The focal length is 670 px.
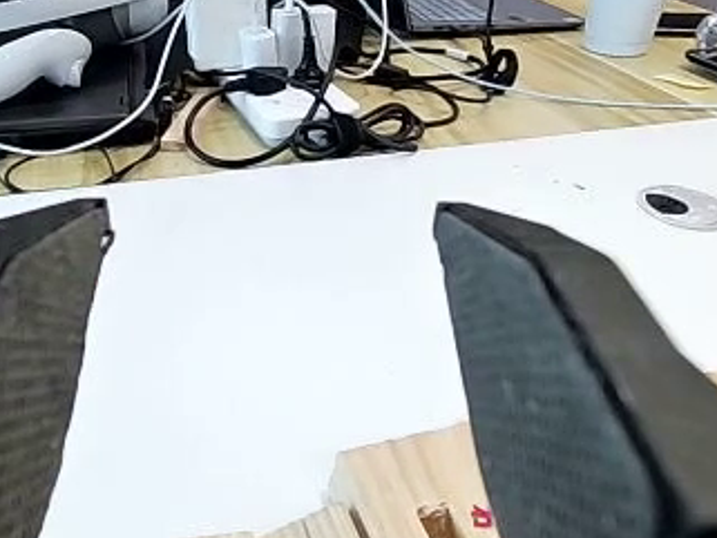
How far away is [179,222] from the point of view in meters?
0.441

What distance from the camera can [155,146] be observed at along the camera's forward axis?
541 millimetres

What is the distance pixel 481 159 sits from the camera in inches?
21.45

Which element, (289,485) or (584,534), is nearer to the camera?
(584,534)

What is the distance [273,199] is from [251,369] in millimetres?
170

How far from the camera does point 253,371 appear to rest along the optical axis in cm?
33.5

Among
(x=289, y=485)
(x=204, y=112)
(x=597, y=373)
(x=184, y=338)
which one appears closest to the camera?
(x=597, y=373)

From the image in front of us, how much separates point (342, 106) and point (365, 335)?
278 mm

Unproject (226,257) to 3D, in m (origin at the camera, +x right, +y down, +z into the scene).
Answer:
(-0.082, -0.007, 0.413)

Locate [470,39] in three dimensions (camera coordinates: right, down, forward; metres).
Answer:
(0.139, -0.288, 0.843)

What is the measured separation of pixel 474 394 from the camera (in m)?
0.093

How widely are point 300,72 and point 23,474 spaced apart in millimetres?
570

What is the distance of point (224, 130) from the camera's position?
575 mm

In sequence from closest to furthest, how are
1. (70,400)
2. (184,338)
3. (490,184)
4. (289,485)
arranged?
(70,400) < (289,485) < (184,338) < (490,184)

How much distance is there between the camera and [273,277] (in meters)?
0.399

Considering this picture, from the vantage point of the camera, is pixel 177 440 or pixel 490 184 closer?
pixel 177 440

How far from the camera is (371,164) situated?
1.737 ft

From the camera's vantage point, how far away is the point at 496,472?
85mm

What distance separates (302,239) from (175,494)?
198mm

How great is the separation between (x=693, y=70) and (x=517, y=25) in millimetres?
210

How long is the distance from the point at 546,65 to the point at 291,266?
49.2 cm

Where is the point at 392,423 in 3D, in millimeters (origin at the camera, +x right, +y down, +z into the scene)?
(14, 69, 319)

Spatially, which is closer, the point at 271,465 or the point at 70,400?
the point at 70,400
